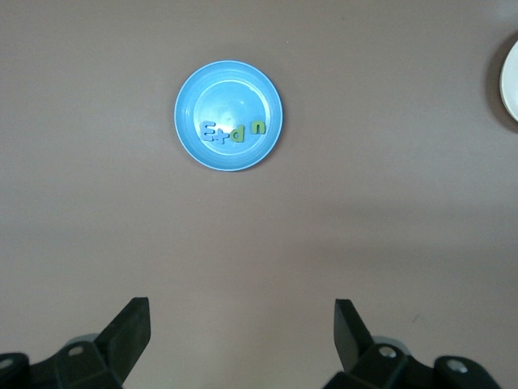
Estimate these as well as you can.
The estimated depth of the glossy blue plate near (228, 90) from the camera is 58.9cm.
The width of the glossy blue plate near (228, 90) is 20.0cm.
